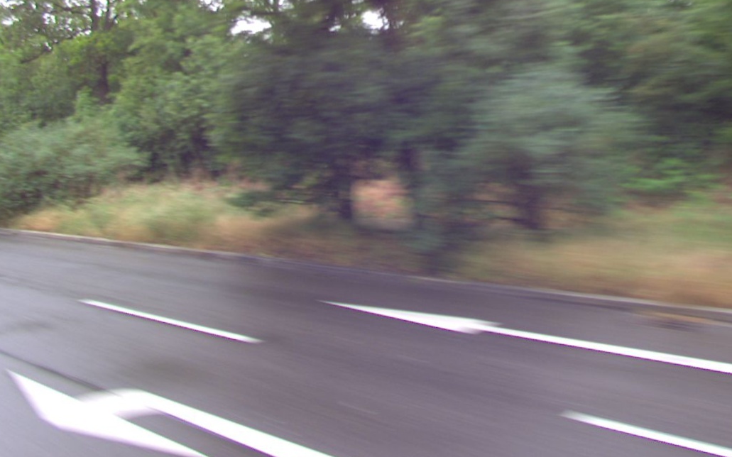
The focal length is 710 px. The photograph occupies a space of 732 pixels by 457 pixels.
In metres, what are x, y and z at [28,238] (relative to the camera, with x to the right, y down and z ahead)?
(-7.67, 0.19, 16.37)

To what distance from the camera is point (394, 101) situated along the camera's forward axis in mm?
9990

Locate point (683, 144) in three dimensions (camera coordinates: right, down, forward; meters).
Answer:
(6.40, -1.64, 14.05)

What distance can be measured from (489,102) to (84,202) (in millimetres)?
9672

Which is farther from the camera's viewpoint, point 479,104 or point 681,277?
point 479,104

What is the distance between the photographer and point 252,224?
1271cm

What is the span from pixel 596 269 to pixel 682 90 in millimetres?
8063

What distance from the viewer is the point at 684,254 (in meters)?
8.12

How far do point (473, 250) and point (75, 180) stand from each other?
11.6 metres

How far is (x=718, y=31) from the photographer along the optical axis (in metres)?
12.9

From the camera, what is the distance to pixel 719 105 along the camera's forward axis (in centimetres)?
1371

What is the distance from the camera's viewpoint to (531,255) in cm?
863

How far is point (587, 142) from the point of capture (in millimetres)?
7694

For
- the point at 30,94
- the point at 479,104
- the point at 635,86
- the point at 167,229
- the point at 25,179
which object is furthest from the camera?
the point at 30,94

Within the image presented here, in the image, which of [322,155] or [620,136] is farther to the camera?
[322,155]

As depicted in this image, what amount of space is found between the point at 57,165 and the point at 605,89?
44.2ft

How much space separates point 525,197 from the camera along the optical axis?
9.15m

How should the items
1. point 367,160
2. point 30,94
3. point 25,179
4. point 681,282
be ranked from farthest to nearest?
point 30,94
point 25,179
point 367,160
point 681,282

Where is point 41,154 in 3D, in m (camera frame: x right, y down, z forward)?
(-7.77, -1.75, 17.08)

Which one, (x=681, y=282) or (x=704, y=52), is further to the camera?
(x=704, y=52)

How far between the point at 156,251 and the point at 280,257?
9.96 feet

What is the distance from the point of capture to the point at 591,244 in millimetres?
8475

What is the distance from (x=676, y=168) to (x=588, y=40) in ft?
10.7
